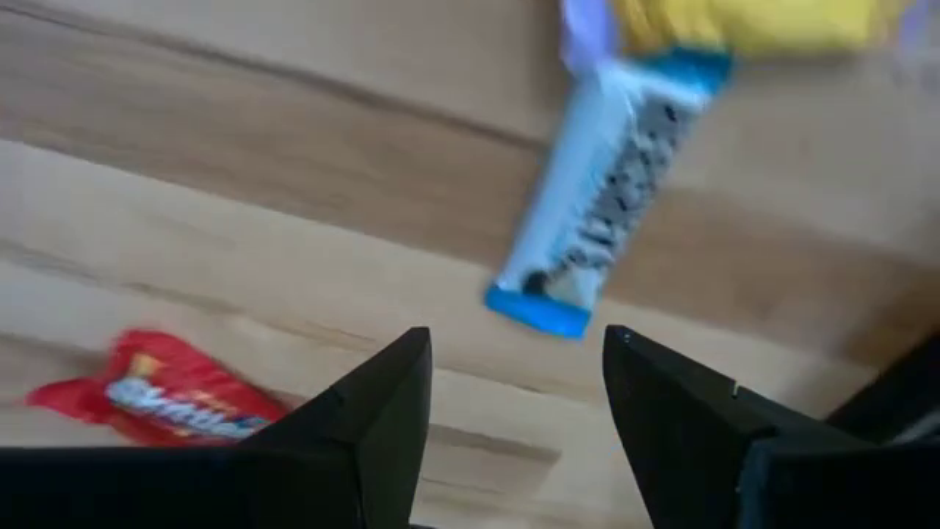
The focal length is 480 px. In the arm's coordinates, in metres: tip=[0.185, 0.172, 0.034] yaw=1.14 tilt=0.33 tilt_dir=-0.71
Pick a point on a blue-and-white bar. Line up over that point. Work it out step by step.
Blue-and-white bar: at (610, 206)
Where the gripper would land: (528, 250)
Gap right in the image ≈ 0.022 m
Gap up in the image ≈ 0.015 m
Image right, in the arm's axes = (cos(yaw), sin(yaw)) = (cos(1.14), sin(1.14)) = (0.418, 0.909)
Image up, in the arm's axes = (-sin(yaw), cos(yaw)) = (-0.909, 0.418)
Move = gap right * image right + gap up * image up = 0.022 * (0.418, 0.909) + 0.015 * (-0.909, 0.418) = (-0.004, 0.026) m
New position = tip + move = (0.185, 0.172) + (-0.004, 0.026) = (0.181, 0.198) m
Distance to move = sqrt((-0.004)^2 + 0.026^2) = 0.026 m
Lined up already (within 0.02 m)? 0.026 >= 0.02, so no
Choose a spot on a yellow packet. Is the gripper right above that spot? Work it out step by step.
Yellow packet: at (749, 22)
Where the gripper would land: (528, 250)
Gap right in the image ≈ 0.041 m
Gap up in the image ≈ 0.061 m
Image right, in the arm's axes = (cos(yaw), sin(yaw)) = (cos(1.14), sin(1.14)) = (0.418, 0.909)
Image up, in the arm's axes = (-sin(yaw), cos(yaw)) = (-0.909, 0.418)
Move = gap right * image right + gap up * image up = 0.041 * (0.418, 0.909) + 0.061 * (-0.909, 0.418) = (-0.038, 0.063) m
New position = tip + move = (0.185, 0.172) + (-0.038, 0.063) = (0.147, 0.235) m
Distance to move = sqrt((-0.038)^2 + 0.063^2) = 0.074 m
Lined up (within 0.02 m)? 0.074 >= 0.02, so no
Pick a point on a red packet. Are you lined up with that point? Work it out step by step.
Red packet: at (162, 397)
Where the gripper would land: (528, 250)
Gap right in the image ≈ -0.133 m
Gap up in the image ≈ -0.068 m
Image right, in the arm's axes = (cos(yaw), sin(yaw)) = (cos(1.14), sin(1.14)) = (0.418, 0.909)
Image up, in the arm's axes = (-sin(yaw), cos(yaw)) = (-0.909, 0.418)
Move = gap right * image right + gap up * image up = -0.133 * (0.418, 0.909) + (-0.068) * (-0.909, 0.418) = (0.006, -0.149) m
New position = tip + move = (0.185, 0.172) + (0.006, -0.149) = (0.191, 0.023) m
Distance to move = sqrt(0.006^2 + (-0.149)^2) = 0.149 m
Lined up (within 0.02 m)? 0.149 >= 0.02, so no
